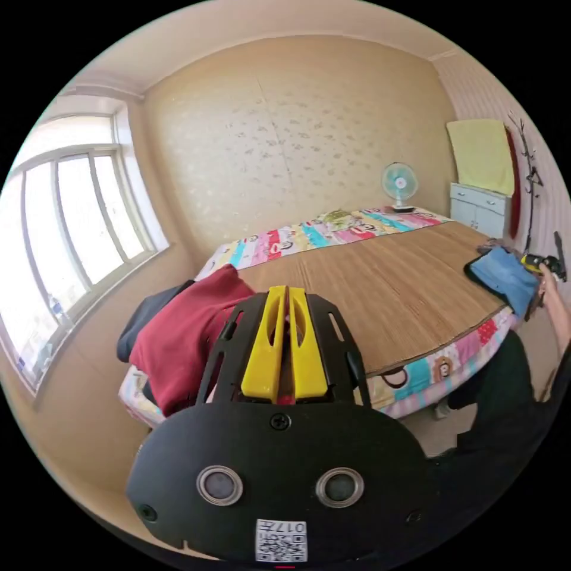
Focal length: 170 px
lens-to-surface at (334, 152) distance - 138 cm
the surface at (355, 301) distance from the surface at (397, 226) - 99 cm
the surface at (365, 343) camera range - 48 cm
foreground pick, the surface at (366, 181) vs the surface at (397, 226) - the surface at (397, 226)
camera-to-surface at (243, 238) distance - 189 cm
